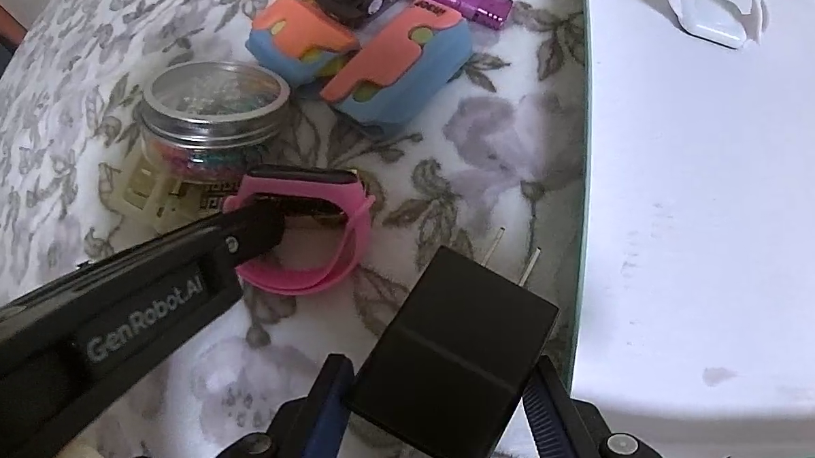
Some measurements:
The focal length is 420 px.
### which is nearer, the tray or the black charger
Answer in a sentence.
Comparing how far the tray and the black charger are from the camera, the nearer is the black charger.

### Give your best guess for how wide the black charger is. Answer in a sentence.
A grasp on the black charger requires a jaw opening of about 0.038 m.

